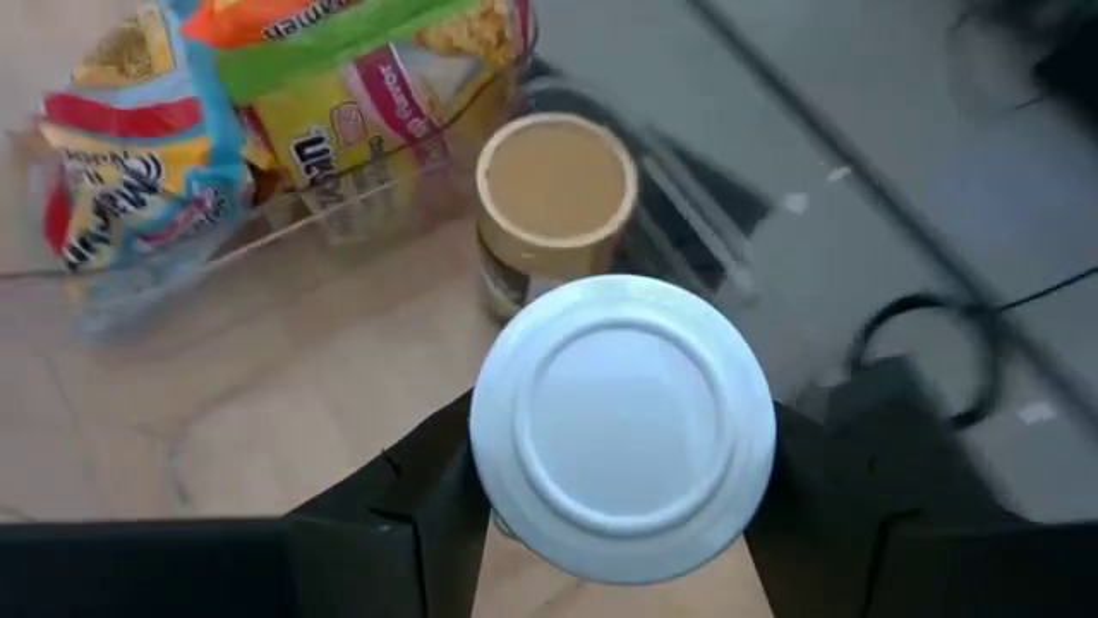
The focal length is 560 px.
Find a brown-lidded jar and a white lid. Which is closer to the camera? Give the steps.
Brown-lidded jar: pixel (553, 181), depth ≈ 20.2 cm
White lid: pixel (621, 426), depth ≈ 8.1 cm
Compare the depths: 8.1 < 20.2
Closer to the camera: white lid
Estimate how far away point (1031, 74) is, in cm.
162.7
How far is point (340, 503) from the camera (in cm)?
6.1
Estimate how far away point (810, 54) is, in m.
1.579
